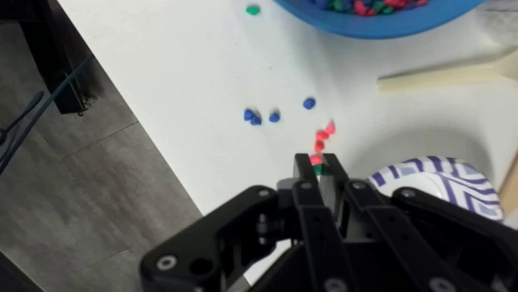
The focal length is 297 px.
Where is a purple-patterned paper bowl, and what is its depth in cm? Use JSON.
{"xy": [465, 186], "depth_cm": 23.1}
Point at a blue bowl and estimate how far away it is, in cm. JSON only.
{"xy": [375, 31], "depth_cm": 15.1}
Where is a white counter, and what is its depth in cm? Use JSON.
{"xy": [194, 89], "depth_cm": 21.7}
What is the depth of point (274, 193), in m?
0.123
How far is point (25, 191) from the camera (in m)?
1.198
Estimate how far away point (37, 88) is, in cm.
106.4
